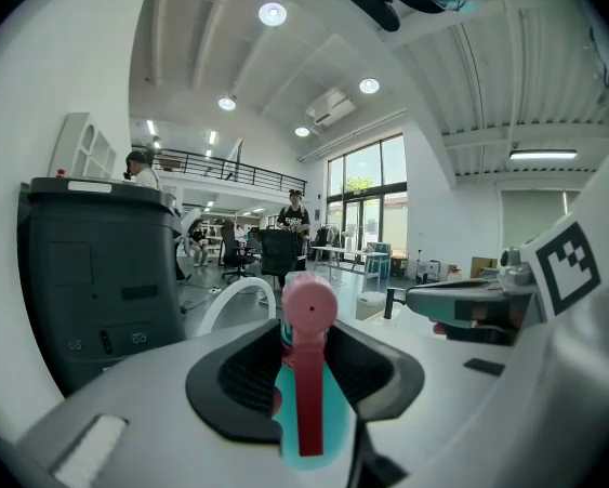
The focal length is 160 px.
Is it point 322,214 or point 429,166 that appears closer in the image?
point 429,166

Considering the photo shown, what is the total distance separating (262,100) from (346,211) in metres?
4.775

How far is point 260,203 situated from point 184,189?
8.745ft

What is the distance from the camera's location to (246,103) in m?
4.187

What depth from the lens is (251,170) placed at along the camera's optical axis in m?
5.374

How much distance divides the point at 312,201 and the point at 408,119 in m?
4.372

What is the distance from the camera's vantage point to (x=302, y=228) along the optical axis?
2.416m

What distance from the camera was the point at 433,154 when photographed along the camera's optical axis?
10.742ft

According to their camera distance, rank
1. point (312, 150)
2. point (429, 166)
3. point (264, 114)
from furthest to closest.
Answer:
point (312, 150), point (264, 114), point (429, 166)

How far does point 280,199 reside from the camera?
593.9 cm

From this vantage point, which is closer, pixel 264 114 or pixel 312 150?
pixel 264 114

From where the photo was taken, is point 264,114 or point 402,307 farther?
point 264,114

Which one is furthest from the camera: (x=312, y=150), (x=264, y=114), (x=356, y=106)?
(x=312, y=150)

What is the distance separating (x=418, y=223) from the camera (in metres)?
3.743

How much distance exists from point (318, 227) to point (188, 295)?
5084 mm

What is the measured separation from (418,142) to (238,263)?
532.0cm

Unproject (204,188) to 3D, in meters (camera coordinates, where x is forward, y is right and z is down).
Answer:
(4.454, -3.094, -1.716)

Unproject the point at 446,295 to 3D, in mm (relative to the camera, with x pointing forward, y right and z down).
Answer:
(128, 138, 51)

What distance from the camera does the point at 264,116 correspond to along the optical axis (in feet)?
15.821

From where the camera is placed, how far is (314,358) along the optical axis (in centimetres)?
7.3

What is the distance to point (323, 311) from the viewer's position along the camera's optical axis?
70 mm

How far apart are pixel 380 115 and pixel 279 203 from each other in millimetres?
4498

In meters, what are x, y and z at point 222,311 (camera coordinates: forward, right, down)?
(1.659, -0.924, 0.765)
